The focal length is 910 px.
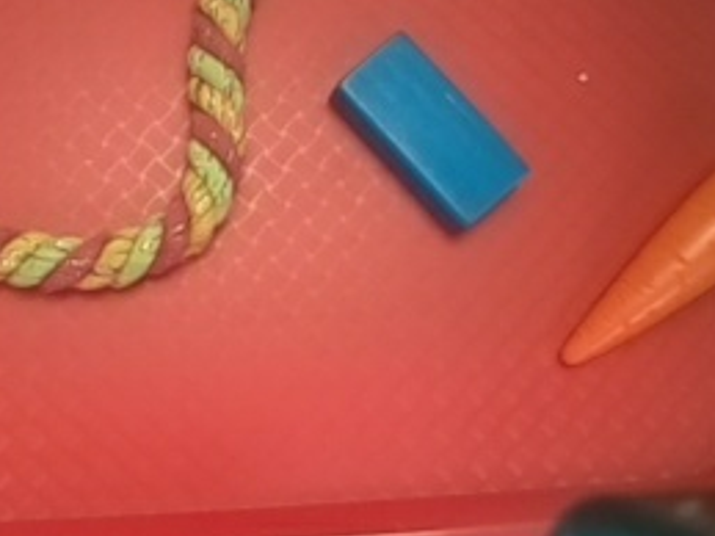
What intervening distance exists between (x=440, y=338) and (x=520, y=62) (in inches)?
4.12

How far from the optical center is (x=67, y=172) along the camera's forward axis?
313 mm

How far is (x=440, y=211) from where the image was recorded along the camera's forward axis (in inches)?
12.75

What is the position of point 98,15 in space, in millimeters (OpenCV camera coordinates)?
(-92, -92, 322)

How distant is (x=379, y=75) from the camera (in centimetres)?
32.1

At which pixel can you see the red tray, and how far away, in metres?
(205, 471), 0.306 metres

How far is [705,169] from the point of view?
34.9cm

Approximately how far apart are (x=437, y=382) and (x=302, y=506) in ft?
0.21

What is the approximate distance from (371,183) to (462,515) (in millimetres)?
118

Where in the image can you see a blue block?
[429, 131]

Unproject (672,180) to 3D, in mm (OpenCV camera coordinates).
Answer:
(113, -31, 346)

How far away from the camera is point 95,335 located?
30.7 cm

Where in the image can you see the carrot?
[702,247]

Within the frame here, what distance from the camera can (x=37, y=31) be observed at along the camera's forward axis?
0.32 meters

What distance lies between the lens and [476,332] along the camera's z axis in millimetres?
327

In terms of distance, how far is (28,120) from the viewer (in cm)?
31.3

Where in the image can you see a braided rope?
(205, 109)

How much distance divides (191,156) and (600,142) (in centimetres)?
14.7
